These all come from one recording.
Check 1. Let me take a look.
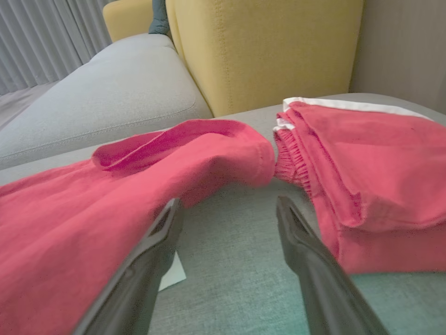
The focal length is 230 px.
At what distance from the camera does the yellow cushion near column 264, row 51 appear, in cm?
43.6 centimetres

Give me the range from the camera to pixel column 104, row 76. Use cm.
76.0 centimetres

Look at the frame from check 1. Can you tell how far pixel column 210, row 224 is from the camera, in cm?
17.2 centimetres

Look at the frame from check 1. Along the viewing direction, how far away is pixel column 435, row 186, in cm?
12.2 centimetres

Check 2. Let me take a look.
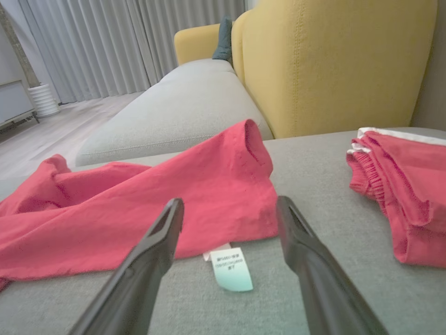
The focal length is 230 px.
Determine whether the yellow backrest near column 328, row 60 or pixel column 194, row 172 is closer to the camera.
pixel column 194, row 172

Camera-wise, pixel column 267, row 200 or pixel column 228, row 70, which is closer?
pixel column 267, row 200

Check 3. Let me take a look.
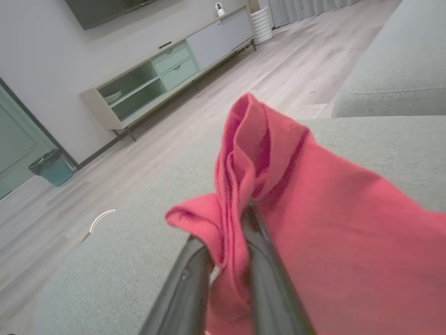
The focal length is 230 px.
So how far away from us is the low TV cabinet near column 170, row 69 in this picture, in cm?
219.1 centimetres

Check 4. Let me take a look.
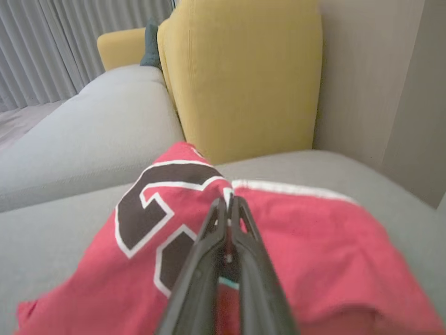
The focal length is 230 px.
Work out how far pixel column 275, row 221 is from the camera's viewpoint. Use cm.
21.2 centimetres

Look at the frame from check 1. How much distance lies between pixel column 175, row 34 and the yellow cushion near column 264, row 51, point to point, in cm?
126.2 centimetres

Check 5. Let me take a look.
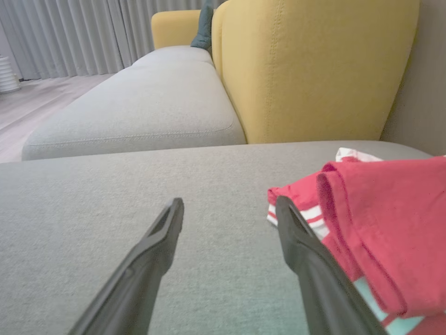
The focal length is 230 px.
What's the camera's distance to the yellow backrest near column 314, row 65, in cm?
43.7 centimetres

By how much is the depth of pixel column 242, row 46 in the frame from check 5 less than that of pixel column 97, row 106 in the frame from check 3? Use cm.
129.6 centimetres

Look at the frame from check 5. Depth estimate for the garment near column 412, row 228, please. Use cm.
13.6 centimetres

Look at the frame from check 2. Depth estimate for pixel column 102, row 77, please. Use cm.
352.1 centimetres

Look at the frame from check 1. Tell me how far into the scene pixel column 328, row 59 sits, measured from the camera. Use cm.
46.6 centimetres

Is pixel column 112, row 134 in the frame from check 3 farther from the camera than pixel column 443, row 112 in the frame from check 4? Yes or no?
yes

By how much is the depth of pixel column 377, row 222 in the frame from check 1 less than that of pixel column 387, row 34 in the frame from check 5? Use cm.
30.5 centimetres

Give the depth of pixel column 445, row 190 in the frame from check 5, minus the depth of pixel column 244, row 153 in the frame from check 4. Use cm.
-38.2 centimetres

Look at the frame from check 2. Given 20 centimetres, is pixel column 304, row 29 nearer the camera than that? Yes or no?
no

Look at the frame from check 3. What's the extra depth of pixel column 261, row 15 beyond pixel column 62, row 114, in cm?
107.2 centimetres

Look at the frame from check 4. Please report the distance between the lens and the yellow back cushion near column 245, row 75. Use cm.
45.6 centimetres

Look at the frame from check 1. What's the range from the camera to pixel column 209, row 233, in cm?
16.5 centimetres

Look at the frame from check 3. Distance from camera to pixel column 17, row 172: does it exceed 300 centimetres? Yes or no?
no

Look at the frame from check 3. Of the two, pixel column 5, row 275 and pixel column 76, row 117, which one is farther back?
pixel column 76, row 117

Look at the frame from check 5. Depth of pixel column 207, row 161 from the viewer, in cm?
33.9 centimetres

